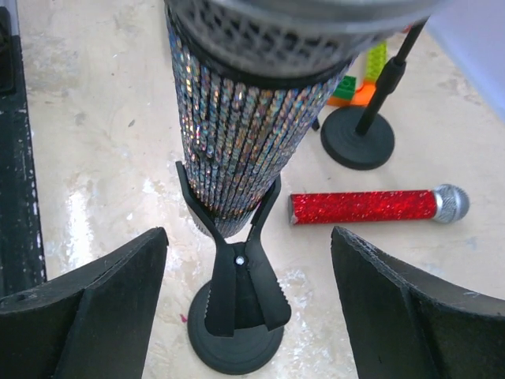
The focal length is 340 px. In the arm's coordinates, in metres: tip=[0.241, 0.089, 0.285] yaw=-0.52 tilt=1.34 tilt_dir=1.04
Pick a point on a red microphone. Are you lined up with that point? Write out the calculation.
Red microphone: at (440, 204)
Going straight down, the gripper lands at: (246, 254)
Error right in the image ≈ 0.254 m
Error up in the image ≈ 0.151 m
Image right, in the arm's axes = (cos(yaw), sin(yaw)) = (cos(-0.52), sin(-0.52)) = (0.868, -0.497)
Image up, in the arm's axes = (-sin(yaw), cos(yaw)) = (0.497, 0.868)
Move = error right · image right + error up · image up = 0.254 · (0.868, -0.497) + 0.151 · (0.497, 0.868) = (0.296, 0.005) m
Goal = tip + move = (0.241, 0.089) + (0.296, 0.005) = (0.537, 0.094) m
Length of the move = √(0.296² + 0.005²) = 0.296 m
Lined up (within 0.02 m)? 0.296 ≥ 0.02, so no
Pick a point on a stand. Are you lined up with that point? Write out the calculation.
Stand: at (359, 146)
Going straight down, the gripper lands at: (246, 254)
Error right in the image ≈ 0.173 m
Error up in the image ≈ 0.255 m
Image right, in the arm's axes = (cos(yaw), sin(yaw)) = (cos(-0.52), sin(-0.52)) = (0.868, -0.497)
Image up, in the arm's axes = (-sin(yaw), cos(yaw)) = (0.497, 0.868)
Move = error right · image right + error up · image up = 0.173 · (0.868, -0.497) + 0.255 · (0.497, 0.868) = (0.277, 0.135) m
Goal = tip + move = (0.241, 0.089) + (0.277, 0.135) = (0.518, 0.224) m
Length of the move = √(0.277² + 0.135²) = 0.308 m
Lined up (within 0.02 m)? 0.308 ≥ 0.02, so no
